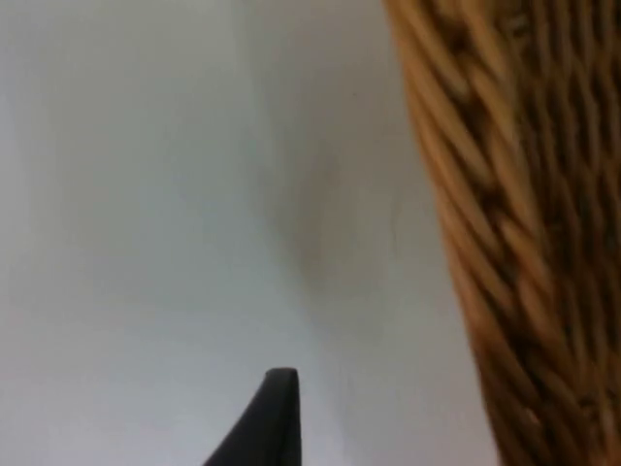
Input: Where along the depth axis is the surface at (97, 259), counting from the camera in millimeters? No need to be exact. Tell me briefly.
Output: Roughly 170 millimeters from the viewpoint.
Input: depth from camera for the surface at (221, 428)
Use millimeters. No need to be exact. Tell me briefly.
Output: 174 millimeters, roughly.
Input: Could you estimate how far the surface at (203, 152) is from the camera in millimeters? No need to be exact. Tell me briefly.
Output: It's 167 millimeters away.
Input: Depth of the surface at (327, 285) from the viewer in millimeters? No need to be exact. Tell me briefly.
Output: Roughly 170 millimeters from the viewpoint.
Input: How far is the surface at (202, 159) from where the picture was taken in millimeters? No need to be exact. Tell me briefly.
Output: The depth is 167 millimeters.
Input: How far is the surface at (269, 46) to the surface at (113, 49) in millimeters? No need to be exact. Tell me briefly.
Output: Roughly 43 millimeters in a straight line.
